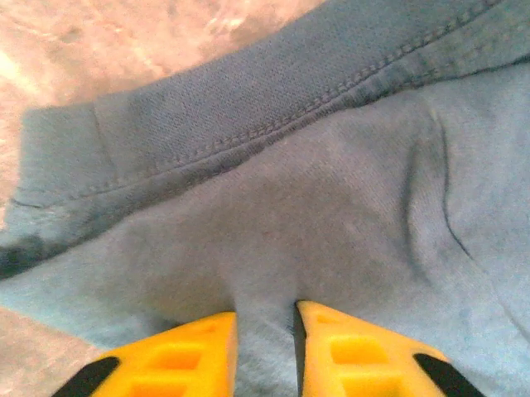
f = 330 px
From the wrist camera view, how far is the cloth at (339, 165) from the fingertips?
Roughly 4.9cm.

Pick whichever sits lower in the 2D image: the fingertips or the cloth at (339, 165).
The fingertips.

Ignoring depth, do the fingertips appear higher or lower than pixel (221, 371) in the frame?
Higher.

